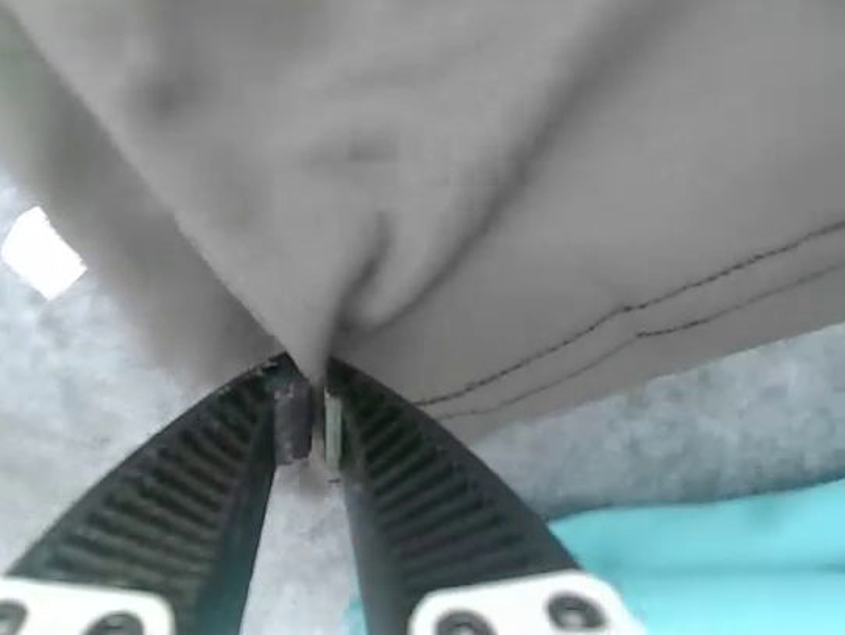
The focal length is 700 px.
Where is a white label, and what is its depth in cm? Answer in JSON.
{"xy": [42, 255], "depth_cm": 15.3}
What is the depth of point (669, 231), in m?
0.126
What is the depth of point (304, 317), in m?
0.139
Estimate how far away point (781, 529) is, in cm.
14.6
